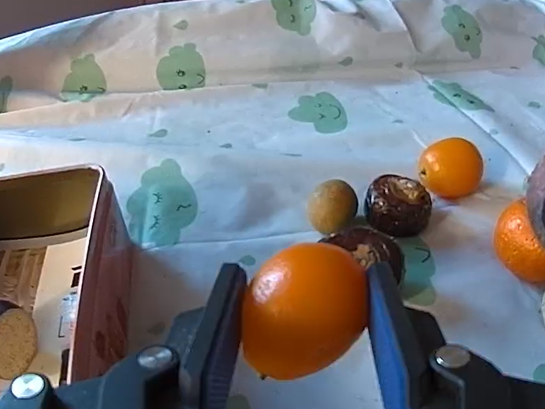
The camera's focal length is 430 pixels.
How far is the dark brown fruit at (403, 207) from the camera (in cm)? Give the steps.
True span ≈ 3.6 cm
Edge pixels: (364, 198), (430, 214)
Span in pixels = √((430 - 364)² + (214 - 198)²) = 68 px
Distance from the camera = focal length · true span / span in pixels = 430 · 3.6 / 68 = 22.8 cm
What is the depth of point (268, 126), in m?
0.32
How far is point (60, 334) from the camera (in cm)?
16.1
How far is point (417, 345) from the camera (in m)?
0.08
